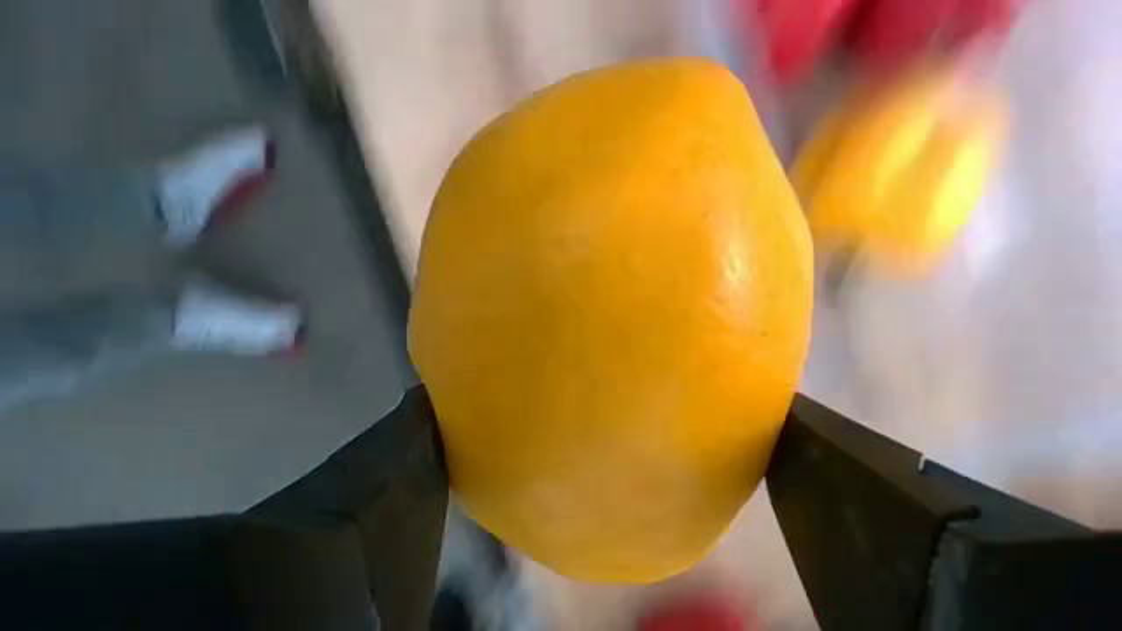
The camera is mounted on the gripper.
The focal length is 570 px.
the lemon width across = 6.0 cm.
